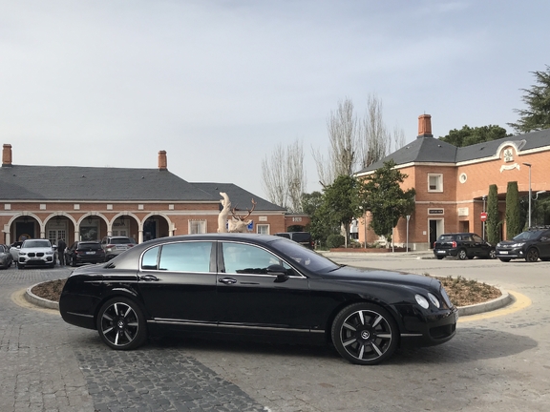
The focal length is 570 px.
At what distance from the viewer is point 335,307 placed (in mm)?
6651

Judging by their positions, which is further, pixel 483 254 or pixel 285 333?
pixel 483 254

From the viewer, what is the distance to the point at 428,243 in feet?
156

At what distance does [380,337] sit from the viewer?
6.55 meters

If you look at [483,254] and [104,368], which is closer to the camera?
[104,368]

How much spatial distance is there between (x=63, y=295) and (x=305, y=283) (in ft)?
11.5

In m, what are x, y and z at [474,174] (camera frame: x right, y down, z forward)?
(16.16, -2.60, 46.81)

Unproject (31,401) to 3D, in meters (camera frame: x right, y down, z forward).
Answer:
(-2.28, 1.84, 5.36)

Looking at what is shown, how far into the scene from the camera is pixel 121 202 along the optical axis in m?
51.1

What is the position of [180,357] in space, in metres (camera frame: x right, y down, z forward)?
(-1.17, 1.88, 7.10)

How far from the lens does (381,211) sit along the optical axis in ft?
151

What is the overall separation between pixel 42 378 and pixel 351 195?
139ft

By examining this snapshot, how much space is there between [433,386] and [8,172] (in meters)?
52.4

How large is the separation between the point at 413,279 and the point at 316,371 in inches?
66.6

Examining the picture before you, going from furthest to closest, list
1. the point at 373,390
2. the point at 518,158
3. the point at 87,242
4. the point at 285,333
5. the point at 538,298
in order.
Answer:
the point at 518,158, the point at 87,242, the point at 538,298, the point at 285,333, the point at 373,390

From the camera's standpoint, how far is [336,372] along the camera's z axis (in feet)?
20.6

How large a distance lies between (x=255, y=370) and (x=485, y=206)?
43.8 metres

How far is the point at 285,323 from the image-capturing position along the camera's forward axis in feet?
22.3

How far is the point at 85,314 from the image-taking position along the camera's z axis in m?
7.72

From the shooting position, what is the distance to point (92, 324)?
25.2 ft

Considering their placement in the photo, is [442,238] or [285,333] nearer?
[285,333]

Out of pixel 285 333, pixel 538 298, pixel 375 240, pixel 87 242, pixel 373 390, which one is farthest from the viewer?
pixel 375 240

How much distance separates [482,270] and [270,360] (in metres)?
16.3
